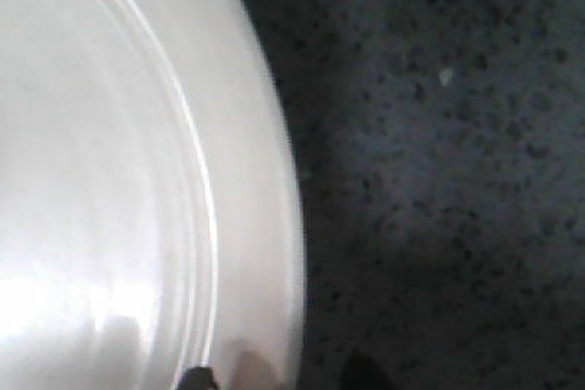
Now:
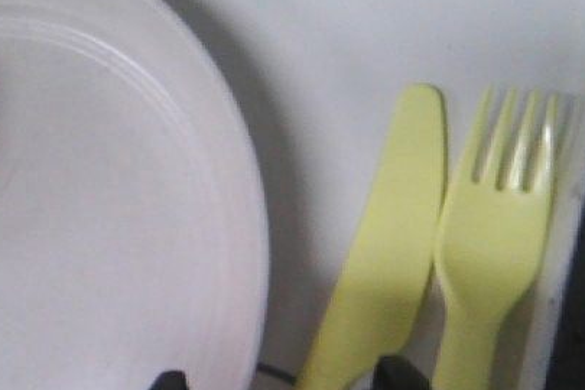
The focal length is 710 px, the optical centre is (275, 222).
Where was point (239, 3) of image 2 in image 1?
out of view
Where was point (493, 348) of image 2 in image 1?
out of view
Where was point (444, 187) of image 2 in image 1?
out of view
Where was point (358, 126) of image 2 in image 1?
out of view
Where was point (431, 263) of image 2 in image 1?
out of view
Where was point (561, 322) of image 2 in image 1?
out of view
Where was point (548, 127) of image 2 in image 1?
out of view
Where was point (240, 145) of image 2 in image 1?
out of view
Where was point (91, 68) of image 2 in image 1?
out of view
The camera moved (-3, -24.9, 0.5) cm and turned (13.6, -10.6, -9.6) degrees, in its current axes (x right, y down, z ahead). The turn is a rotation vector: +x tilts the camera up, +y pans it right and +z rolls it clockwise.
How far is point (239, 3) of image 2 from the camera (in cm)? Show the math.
Same point in image 1: out of view, so can't triangulate
Depth: about 20.6 cm
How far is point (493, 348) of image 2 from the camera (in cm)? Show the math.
Same point in image 1: out of view, so can't triangulate
Depth: about 16.7 cm
